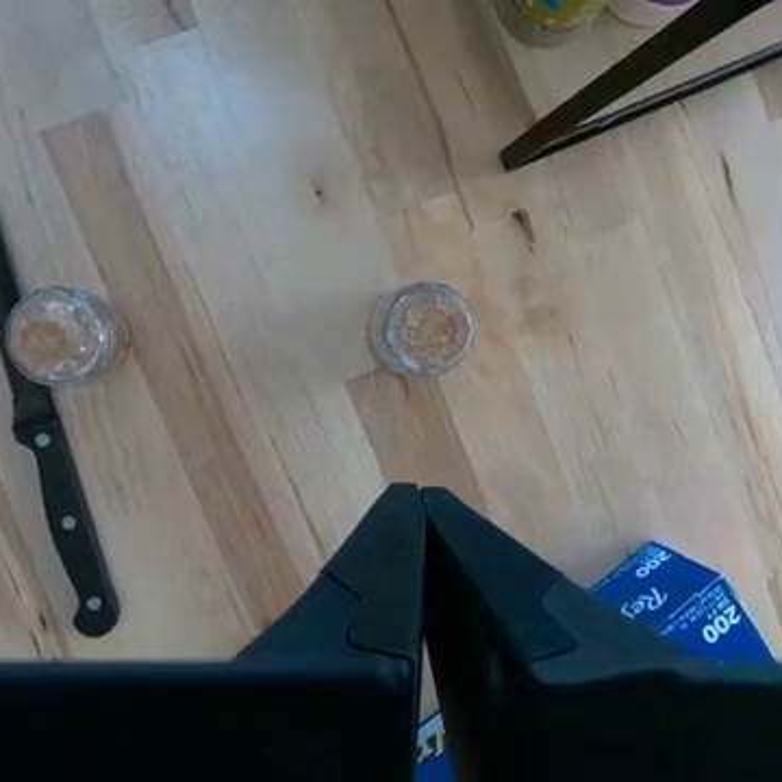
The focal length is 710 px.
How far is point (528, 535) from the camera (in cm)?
36.3
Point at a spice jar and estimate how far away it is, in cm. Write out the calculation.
Location: (424, 322)
Opposite edges: (372, 329), (474, 329)
Span in pixels = 474 − 372 = 102 px
True span ≈ 4.3 cm
Depth = focal length × true span / span in pixels = 710 × 4.3 / 102 = 29.9 cm
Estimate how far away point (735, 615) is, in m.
0.317
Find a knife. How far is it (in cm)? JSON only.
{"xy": [40, 433], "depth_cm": 31.8}
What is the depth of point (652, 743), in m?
0.039
